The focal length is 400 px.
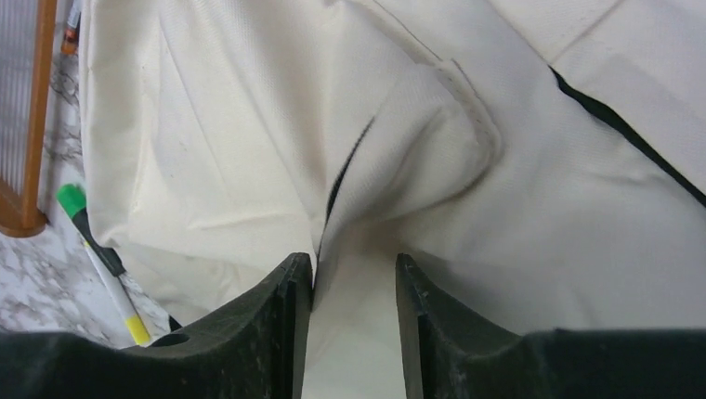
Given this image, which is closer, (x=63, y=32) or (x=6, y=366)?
(x=6, y=366)

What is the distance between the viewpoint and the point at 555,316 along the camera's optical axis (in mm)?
147

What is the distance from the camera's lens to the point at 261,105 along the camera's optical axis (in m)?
0.17

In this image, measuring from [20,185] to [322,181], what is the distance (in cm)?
46.8

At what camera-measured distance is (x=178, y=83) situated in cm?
20.2

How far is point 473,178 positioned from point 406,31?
0.06 meters

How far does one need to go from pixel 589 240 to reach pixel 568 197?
0.02 meters

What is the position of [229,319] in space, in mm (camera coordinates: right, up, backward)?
(-26, -26, -86)

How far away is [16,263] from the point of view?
0.54 m

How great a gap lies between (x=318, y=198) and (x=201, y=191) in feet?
0.26

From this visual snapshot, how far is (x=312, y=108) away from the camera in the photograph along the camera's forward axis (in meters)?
0.17

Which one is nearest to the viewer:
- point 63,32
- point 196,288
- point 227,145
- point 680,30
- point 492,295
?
point 680,30

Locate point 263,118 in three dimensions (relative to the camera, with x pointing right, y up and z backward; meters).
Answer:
(-0.039, 0.035, -0.177)

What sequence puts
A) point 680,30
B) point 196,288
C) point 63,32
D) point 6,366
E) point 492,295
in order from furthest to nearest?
1. point 63,32
2. point 196,288
3. point 492,295
4. point 680,30
5. point 6,366

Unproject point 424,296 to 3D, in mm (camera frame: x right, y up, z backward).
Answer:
(18, -24, -97)

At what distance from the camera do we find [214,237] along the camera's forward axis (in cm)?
22.0

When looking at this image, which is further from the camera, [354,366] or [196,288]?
[196,288]

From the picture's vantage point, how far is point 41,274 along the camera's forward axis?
513 millimetres

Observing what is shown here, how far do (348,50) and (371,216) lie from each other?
63 mm

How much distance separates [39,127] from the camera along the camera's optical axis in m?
0.41

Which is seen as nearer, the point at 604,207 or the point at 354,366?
the point at 604,207

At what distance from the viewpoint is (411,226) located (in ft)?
0.54

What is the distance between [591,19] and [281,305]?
5.11 inches
